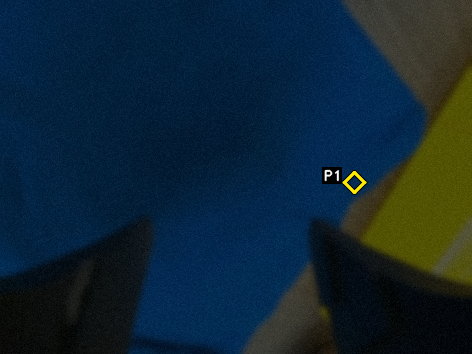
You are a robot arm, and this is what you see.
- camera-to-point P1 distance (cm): 20.6
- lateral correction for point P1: right
